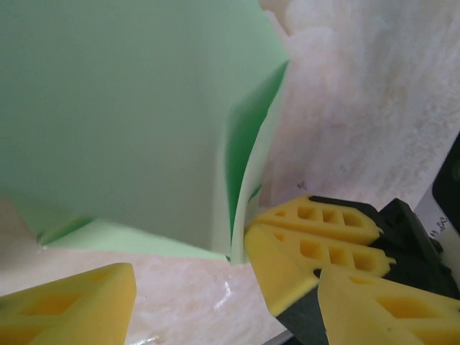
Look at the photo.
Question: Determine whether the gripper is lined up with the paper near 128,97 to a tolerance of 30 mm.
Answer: No.

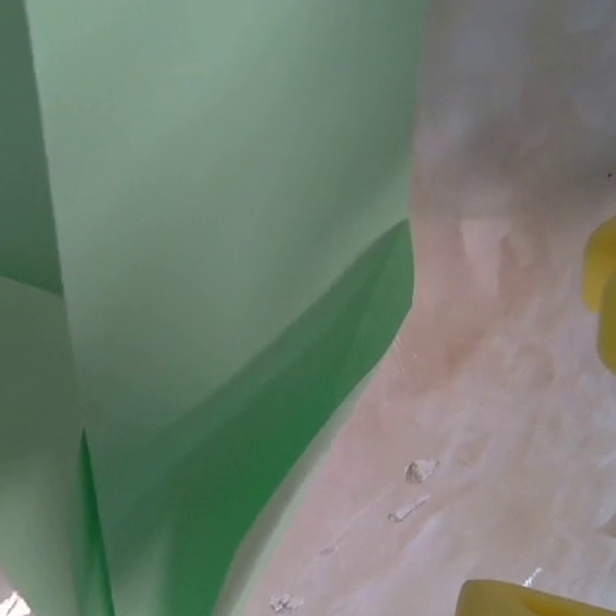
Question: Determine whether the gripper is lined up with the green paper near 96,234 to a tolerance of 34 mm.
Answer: No.

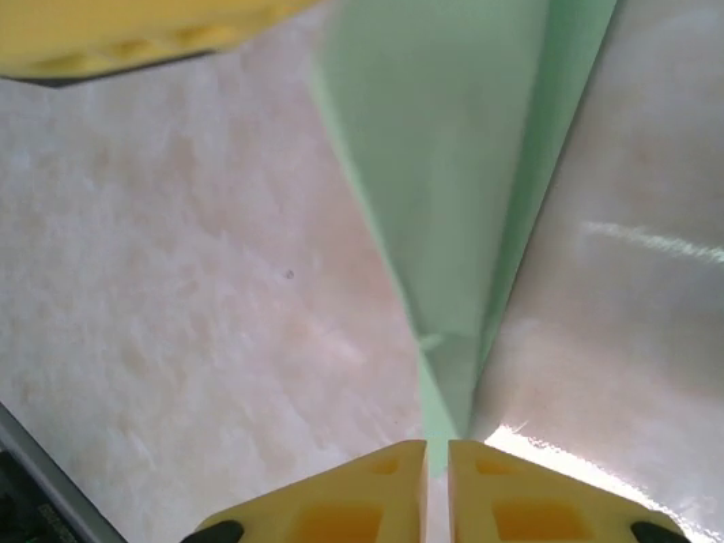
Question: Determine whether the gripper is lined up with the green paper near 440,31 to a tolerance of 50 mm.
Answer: No.

